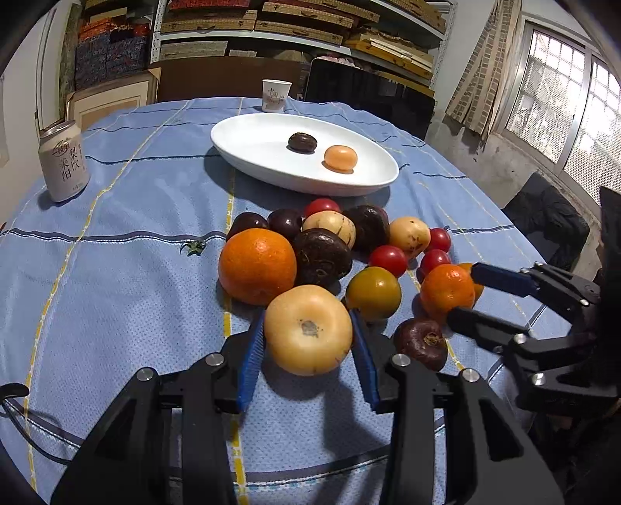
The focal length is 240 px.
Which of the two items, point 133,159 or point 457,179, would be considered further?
point 457,179

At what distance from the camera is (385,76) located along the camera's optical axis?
1.224m

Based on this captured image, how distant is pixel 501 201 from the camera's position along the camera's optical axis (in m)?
1.106

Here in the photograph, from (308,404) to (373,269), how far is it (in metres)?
0.092

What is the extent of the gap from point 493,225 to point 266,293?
0.424 metres

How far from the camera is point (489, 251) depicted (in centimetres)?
26.9

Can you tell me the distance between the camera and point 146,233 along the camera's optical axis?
167 millimetres

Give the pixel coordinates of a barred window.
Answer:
[563, 117]

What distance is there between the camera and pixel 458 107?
116.1cm

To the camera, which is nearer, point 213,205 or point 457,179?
point 213,205

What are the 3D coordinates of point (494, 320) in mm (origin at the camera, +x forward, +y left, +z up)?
(97, -103, -35)

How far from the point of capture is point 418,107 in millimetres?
1345

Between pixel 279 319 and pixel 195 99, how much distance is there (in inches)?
27.80

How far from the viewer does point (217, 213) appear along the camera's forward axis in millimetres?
203

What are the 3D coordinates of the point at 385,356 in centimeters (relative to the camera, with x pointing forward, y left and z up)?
(8.1, -3.0, -3.8)

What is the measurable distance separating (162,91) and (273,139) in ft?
3.878

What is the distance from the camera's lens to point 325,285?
158 mm

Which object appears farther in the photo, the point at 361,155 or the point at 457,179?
the point at 457,179

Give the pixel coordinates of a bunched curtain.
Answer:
(481, 74)
